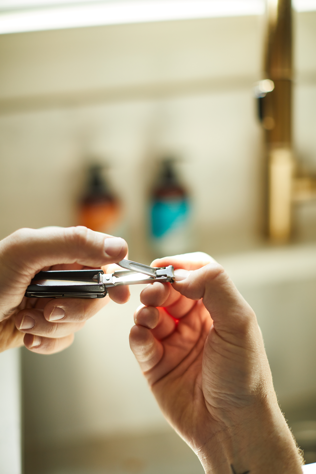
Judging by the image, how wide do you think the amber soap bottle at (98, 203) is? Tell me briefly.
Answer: Maybe 0.079 metres.
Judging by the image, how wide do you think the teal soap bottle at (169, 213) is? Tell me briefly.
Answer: Maybe 0.081 metres.
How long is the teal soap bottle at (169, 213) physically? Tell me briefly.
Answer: Approximately 0.199 metres.
